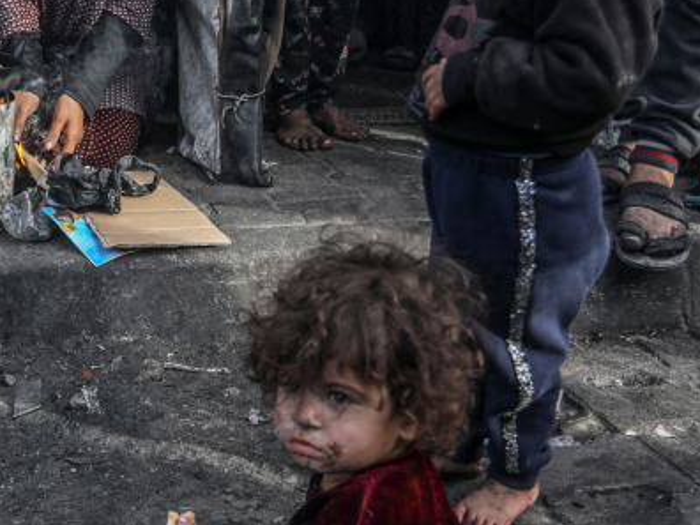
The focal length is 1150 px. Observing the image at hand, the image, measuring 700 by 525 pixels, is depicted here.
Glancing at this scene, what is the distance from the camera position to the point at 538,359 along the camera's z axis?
2521mm

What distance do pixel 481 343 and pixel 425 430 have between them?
24.5 inches

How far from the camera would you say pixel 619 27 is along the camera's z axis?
2.26m

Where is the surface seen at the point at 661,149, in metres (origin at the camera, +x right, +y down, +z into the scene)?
(1.01, -0.38, 4.05)

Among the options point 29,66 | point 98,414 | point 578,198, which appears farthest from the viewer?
point 29,66

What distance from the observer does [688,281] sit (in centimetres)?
404

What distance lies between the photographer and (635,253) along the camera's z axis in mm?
3857

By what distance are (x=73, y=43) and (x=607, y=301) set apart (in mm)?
2134

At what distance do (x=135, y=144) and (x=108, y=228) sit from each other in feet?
2.87

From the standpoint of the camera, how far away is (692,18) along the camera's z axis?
403 cm

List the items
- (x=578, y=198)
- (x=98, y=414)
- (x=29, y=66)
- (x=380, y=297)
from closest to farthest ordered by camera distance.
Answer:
(x=380, y=297) → (x=578, y=198) → (x=98, y=414) → (x=29, y=66)

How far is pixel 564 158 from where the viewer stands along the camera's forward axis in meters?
2.44

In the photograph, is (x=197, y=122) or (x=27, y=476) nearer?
(x=27, y=476)

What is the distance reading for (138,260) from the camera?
347cm

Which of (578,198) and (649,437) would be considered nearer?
(578,198)

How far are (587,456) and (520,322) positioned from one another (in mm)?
745

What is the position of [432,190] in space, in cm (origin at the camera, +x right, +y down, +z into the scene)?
(17, -16, 259)

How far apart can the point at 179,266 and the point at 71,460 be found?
817 mm

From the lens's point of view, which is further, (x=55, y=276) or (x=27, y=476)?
(x=55, y=276)

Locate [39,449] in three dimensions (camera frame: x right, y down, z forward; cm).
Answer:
(-79, 49, 291)

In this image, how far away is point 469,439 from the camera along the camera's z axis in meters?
2.74

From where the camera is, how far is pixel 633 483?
2990 mm

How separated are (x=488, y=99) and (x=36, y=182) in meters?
1.96
